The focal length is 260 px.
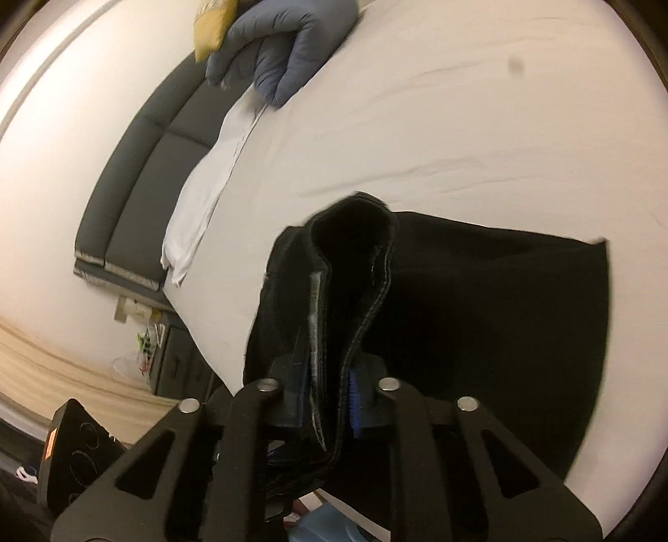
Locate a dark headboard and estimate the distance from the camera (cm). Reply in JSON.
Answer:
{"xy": [142, 188], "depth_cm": 111.2}

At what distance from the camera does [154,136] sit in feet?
3.53

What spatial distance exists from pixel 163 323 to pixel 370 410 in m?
1.66

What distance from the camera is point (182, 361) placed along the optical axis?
1.29 m

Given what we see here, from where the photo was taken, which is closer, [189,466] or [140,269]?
[189,466]

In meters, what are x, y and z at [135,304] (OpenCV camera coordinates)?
(-1.309, 0.226, 1.300)

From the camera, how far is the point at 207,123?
1230 millimetres

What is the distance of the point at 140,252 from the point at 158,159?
55.8 centimetres

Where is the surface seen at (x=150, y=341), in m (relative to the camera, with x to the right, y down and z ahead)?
(-1.169, 0.450, 1.265)

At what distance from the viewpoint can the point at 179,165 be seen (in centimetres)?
121.4

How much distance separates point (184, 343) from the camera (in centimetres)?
129.0

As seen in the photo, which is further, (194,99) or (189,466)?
(194,99)

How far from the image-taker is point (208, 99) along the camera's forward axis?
3.865 ft

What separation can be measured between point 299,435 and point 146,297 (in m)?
1.65

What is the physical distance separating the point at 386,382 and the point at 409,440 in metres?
0.03

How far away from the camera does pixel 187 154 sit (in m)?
1.23

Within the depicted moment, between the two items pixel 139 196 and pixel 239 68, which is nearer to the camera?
pixel 239 68

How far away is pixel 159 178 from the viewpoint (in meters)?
1.16
